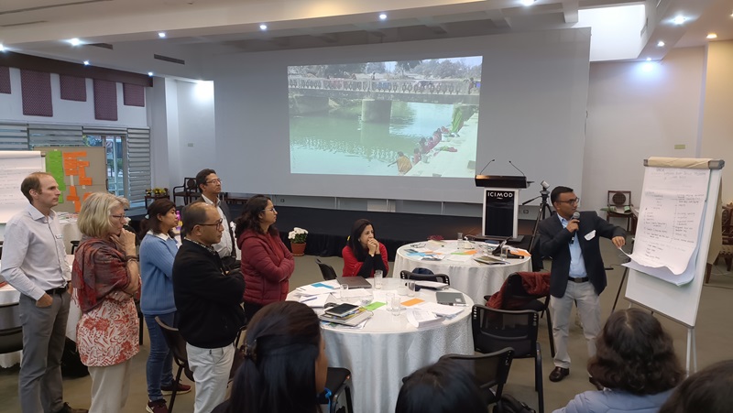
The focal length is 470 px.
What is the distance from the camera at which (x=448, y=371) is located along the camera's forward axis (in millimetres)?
1111

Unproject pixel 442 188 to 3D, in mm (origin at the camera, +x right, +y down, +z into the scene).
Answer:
(1501, -364, 9367)

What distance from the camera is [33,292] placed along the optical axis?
276 cm

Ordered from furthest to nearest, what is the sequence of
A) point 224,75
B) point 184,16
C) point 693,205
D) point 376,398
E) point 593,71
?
1. point 224,75
2. point 593,71
3. point 184,16
4. point 693,205
5. point 376,398

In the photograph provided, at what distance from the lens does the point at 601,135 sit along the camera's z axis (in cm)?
929

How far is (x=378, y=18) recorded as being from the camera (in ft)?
19.6

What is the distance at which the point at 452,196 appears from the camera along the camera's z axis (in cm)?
932

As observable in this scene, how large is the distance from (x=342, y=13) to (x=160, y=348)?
4403mm

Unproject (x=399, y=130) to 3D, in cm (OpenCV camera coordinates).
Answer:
(66, -155, 962)

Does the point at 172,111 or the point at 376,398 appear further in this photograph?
the point at 172,111

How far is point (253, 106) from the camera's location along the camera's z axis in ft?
35.5

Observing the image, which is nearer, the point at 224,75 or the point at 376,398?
the point at 376,398

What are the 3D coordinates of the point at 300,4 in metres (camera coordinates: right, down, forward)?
(-0.83, -2.57, 5.99)

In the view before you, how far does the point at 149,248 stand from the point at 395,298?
5.39 feet

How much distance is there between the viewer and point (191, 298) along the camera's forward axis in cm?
242

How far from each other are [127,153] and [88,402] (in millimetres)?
9696

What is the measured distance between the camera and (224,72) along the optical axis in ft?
36.2

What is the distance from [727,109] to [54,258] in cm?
948

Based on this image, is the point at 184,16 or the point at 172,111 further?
the point at 172,111

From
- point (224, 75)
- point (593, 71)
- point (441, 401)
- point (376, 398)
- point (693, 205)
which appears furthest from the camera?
point (224, 75)

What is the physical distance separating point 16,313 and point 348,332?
7.28ft

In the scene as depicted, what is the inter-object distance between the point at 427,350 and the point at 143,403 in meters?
2.10

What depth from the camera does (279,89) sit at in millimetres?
10531
